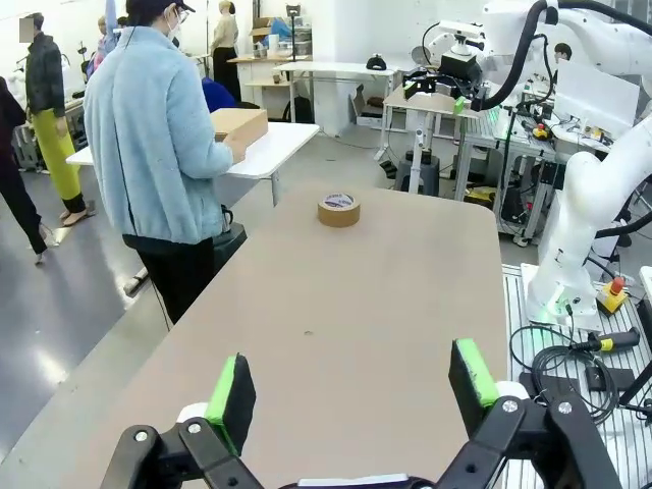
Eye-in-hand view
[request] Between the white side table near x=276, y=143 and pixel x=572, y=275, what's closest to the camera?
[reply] Pixel x=572, y=275 is in front.
